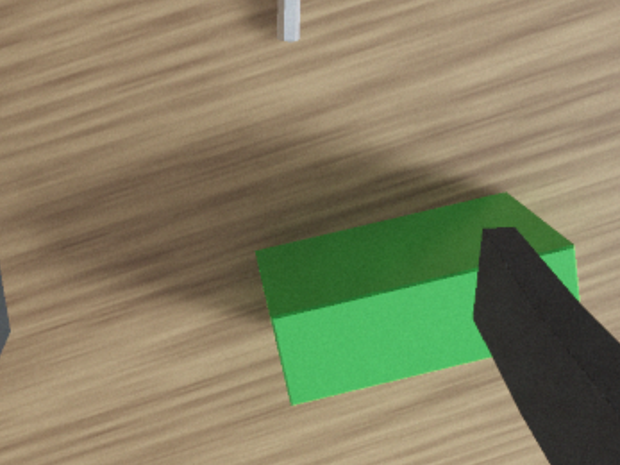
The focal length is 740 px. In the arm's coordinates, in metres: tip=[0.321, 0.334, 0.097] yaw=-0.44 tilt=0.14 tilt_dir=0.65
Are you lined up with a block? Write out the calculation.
Block: at (390, 295)
Going straight down, the gripper lands at: (224, 186)
Offset right in the image ≈ 0.040 m
Offset up in the image ≈ -0.018 m
Image right, in the arm's axes = (cos(yaw), sin(yaw)) = (cos(-0.44), sin(-0.44)) = (0.905, -0.426)
Image up, in the arm's axes = (-sin(yaw), cos(yaw)) = (0.426, 0.905)
Move = offset right · image right + offset up · image up = 0.040 · (0.905, -0.426) + (-0.018) · (0.426, 0.905) = (0.029, -0.033) m
Target = tip + move = (0.321, 0.334) + (0.029, -0.033) = (0.350, 0.301) m
Distance to move = √(0.029² + (-0.033)²) = 0.044 m
Lined up (within 0.02 m)? 0.044 ≥ 0.02, so no
